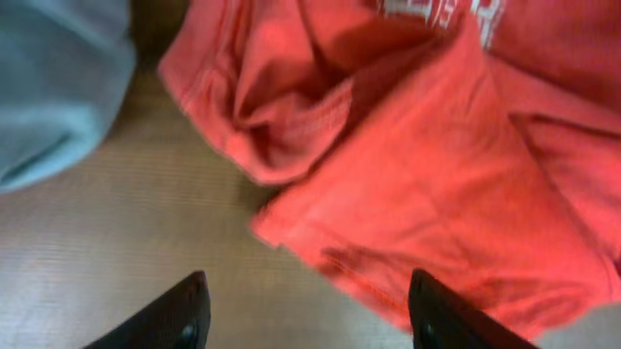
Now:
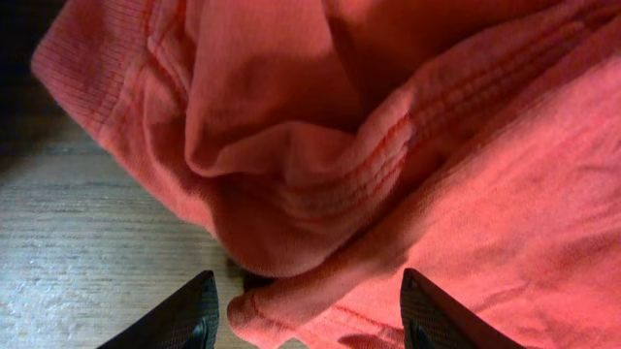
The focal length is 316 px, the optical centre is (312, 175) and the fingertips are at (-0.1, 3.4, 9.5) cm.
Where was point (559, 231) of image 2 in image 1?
[449, 172]
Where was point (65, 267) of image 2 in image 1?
[162, 190]
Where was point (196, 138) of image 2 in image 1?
[240, 105]
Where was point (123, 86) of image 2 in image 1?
[202, 79]
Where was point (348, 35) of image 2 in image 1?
[321, 53]
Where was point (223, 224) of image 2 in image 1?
[253, 154]
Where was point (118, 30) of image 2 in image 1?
[201, 50]
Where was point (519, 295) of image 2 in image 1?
[438, 222]
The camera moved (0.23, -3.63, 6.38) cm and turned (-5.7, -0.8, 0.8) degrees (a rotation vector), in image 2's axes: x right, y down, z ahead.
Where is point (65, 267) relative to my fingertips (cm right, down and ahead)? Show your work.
Same point in image 1: (162, 190)
Lens distortion: small
Without the rotation = (162, 190) rotated by (5.7, 0.8, -0.8) degrees = (167, 161)
Shift in y = 161 − 267 = -106 px
Pixels from centre = 161 − 175 = -14 px
Depth = (focal length × move down − pixels from centre × move ahead) / shift = (316 × (-3.63) − (-14) × 6.38) / (-106) = (-1147.08 − (-89.32)) / (-106) = -1057.76 / (-106) = 10.0 cm
Right of the camera = (x − centre x) × depth / focal length = (65 − 312) × 10.0 / 316 = -7.8 cm
Down from the camera = (y − centre y) × depth / focal length = (267 − 175) × 10.0 / 316 = 2.9 cm
From the fingertips = (right, down, depth) − fingertips = (-7.8, 2.9, 10.0) − (-0.1, 3.4, 9.5) = (-7.7, -0.5, 0.5) cm
Between the fingers? no
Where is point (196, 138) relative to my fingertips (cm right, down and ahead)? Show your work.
Same point in image 1: (240, 105)
Lens distortion: small
Without the rotation = (240, 105) rotated by (5.7, 0.8, -0.8) degrees = (242, 72)
Shift in y = 72 − 138 = -66 px
Pixels from centre = 72 − 175 = -103 px
Depth = (focal length × move down − pixels from centre × move ahead) / shift = (316 × (-3.63) − (-103) × 6.38) / (-66) = (-1147.08 − (-657.14)) / (-66) = -489.94 / (-66) = 7.4 cm
Right of the camera = (x − centre x) × depth / focal length = (196 − 312) × 7.4 / 316 = -2.7 cm
Down from the camera = (y − centre y) × depth / focal length = (138 − 175) × 7.4 / 316 = -0.9 cm
From the fingertips = (right, down, depth) − fingertips = (-2.7, -0.9, 7.4) − (-0.1, 3.4, 9.5) = (-2.6, -4.3, -2.1) cm
Between the fingers? no
